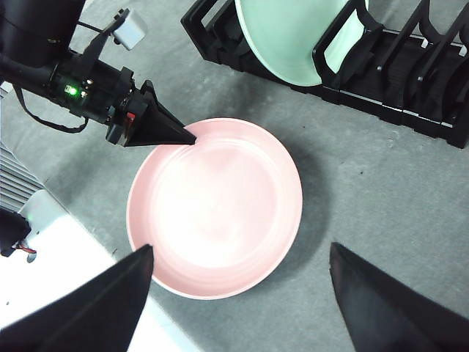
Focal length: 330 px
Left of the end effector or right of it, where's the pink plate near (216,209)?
left
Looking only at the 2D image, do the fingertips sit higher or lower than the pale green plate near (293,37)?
lower
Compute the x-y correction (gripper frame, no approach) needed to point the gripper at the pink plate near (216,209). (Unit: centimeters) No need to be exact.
left 3 cm / down 11 cm
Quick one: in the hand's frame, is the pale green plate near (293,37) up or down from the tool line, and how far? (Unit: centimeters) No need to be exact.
up 8 cm
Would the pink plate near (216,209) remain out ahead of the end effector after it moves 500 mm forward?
no
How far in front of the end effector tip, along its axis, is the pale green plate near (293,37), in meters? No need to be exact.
0.33 m
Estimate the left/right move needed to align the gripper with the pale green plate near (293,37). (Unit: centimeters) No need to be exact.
right 6 cm
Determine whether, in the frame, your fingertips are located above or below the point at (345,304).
above
